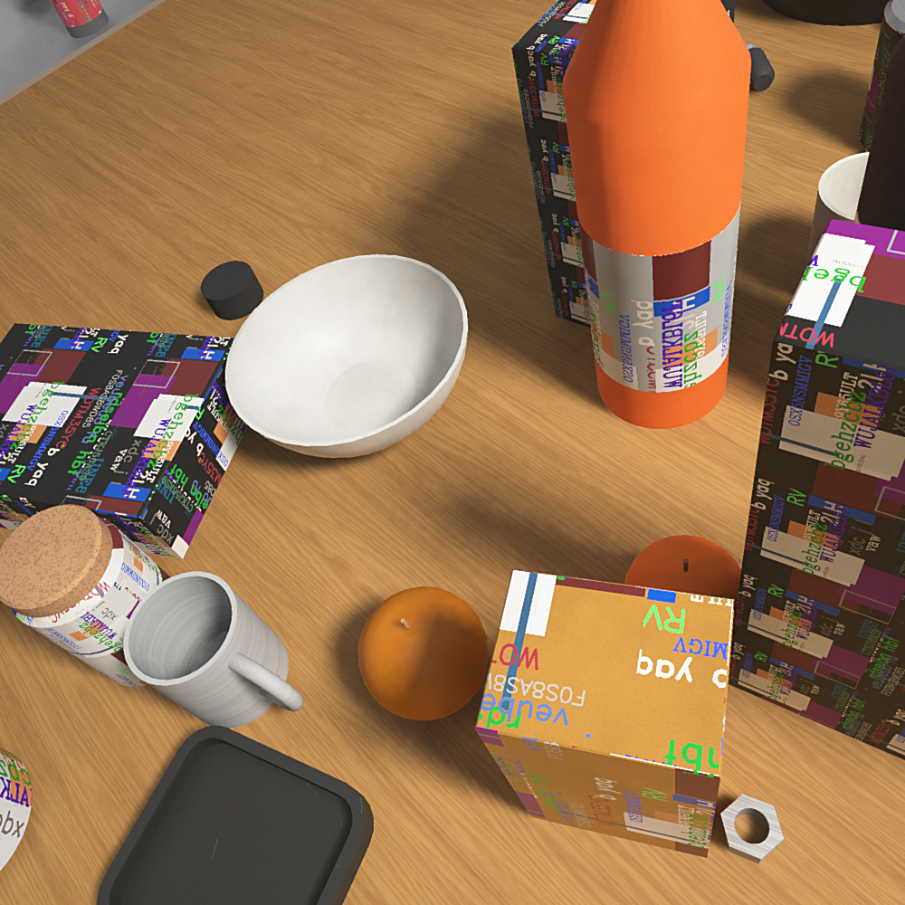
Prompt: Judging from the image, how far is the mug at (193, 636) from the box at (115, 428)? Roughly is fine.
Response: The straight-line distance between the mug at (193, 636) and the box at (115, 428) is 17 cm.

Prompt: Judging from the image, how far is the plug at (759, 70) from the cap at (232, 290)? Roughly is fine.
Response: The straight-line distance between the plug at (759, 70) and the cap at (232, 290) is 50 cm.

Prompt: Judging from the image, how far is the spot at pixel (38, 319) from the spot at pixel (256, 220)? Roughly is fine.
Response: The straight-line distance between the spot at pixel (38, 319) and the spot at pixel (256, 220) is 22 cm.

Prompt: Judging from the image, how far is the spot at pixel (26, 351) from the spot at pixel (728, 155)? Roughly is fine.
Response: The straight-line distance between the spot at pixel (26, 351) and the spot at pixel (728, 155) is 54 cm.

